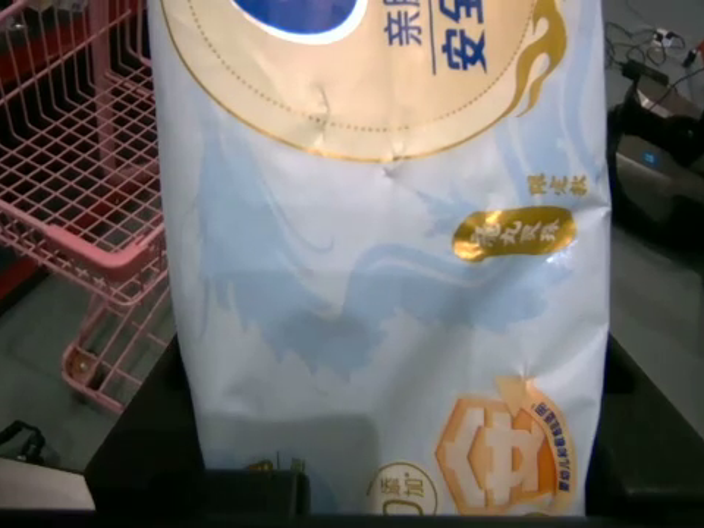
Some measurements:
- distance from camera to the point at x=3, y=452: 85.7 centimeters
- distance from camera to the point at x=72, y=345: 96.0 centimeters
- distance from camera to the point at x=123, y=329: 107.1 centimeters
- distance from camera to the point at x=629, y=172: 142.4 centimeters
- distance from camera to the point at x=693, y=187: 142.7 centimeters
